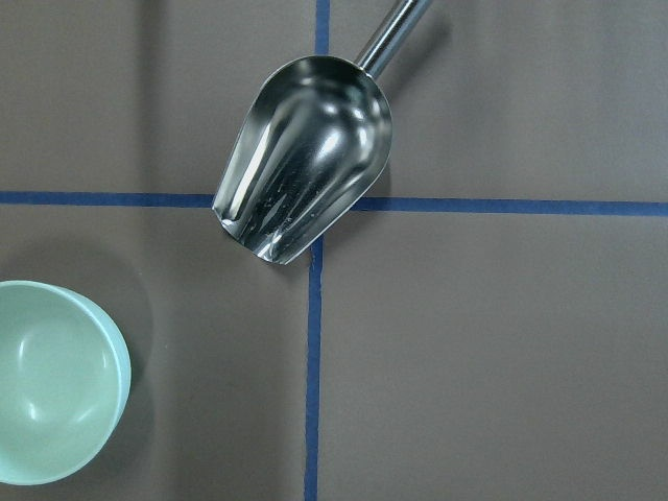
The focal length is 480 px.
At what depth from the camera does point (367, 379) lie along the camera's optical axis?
360 mm

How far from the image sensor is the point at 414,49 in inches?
13.89

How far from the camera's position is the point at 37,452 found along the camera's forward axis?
350mm

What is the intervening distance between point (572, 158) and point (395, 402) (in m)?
0.221

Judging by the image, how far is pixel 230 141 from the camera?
0.361 m

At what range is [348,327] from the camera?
36.0 centimetres

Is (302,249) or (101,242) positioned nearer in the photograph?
(302,249)

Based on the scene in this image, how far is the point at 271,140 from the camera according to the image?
0.333 m

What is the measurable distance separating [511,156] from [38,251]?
1.198 ft

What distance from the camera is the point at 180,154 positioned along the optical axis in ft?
1.192

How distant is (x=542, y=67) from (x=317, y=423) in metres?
0.309

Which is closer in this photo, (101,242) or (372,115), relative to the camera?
(372,115)

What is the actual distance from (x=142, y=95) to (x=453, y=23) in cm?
23.7

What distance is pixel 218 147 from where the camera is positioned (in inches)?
14.24

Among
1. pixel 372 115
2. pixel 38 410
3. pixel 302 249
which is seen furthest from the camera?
pixel 38 410

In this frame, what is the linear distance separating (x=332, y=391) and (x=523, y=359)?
0.468 ft

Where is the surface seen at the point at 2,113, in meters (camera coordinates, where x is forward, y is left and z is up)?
(0.369, 0.255, 0.104)

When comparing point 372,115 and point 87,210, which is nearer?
point 372,115

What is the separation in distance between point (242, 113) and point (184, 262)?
0.120 metres

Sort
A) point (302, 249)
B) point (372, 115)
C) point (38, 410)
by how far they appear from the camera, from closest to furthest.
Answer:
point (372, 115)
point (302, 249)
point (38, 410)

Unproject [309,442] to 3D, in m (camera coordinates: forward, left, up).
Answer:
(0.363, 0.019, -0.145)

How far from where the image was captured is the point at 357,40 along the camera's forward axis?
0.355m

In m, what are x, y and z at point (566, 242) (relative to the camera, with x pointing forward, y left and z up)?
(0.351, -0.168, 0.005)
